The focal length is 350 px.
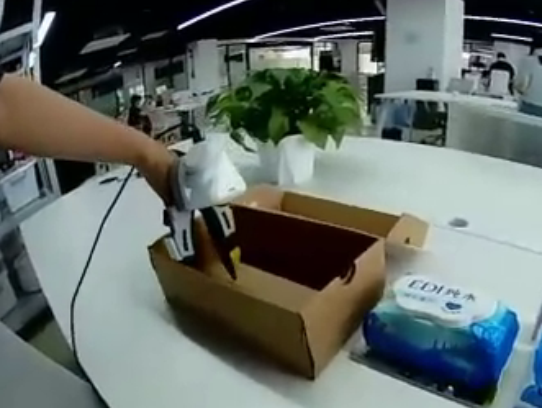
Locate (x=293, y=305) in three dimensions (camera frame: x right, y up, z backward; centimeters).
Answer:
(2.7, -12.9, -42.8)

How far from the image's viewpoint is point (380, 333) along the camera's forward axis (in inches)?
12.21

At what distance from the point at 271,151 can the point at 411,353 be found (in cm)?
65.3

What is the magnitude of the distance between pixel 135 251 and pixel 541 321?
28.01 inches

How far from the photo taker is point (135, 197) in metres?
1.067

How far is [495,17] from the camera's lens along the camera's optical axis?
15.290 feet

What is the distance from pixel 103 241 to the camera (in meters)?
0.785

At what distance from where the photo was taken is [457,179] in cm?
79.7

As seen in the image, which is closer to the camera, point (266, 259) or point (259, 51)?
point (266, 259)

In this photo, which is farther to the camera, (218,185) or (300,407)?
(218,185)

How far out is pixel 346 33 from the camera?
5.850m

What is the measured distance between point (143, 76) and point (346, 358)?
699.6cm

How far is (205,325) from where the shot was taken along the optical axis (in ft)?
1.405

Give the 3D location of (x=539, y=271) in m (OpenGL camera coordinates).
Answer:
(0.396, -0.087, -0.396)

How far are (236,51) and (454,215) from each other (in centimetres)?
621.6

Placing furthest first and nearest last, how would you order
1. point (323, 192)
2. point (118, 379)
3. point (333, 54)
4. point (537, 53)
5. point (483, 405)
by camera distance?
point (333, 54)
point (537, 53)
point (323, 192)
point (118, 379)
point (483, 405)

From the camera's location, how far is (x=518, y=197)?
65.8 cm

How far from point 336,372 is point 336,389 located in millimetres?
21

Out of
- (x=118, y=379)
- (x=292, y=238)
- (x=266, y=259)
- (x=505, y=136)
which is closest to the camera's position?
(x=118, y=379)

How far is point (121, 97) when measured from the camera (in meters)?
6.055

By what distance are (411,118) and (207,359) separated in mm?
4587

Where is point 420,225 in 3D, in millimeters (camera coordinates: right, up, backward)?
(203, -26, -442)
